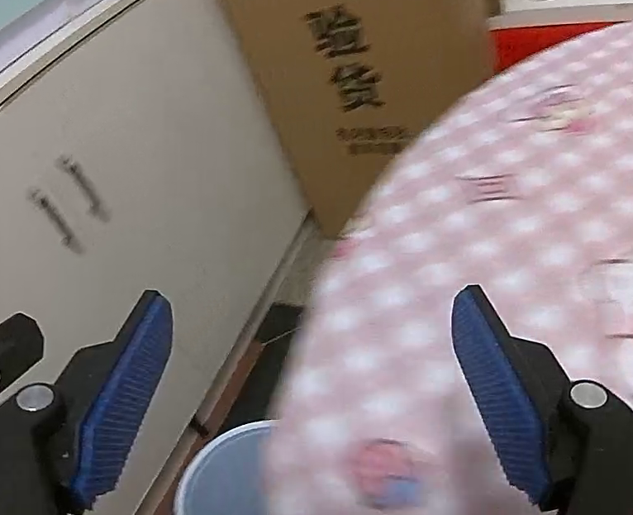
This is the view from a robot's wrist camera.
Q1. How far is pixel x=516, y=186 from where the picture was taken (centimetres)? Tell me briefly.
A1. Around 24.5 centimeters.

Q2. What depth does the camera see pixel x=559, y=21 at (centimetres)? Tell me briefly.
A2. Depth: 102.0 centimeters.

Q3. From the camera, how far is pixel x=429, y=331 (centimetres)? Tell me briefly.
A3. 20.7 centimeters or so.

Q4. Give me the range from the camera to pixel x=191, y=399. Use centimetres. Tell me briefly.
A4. 96.6 centimeters, roughly.

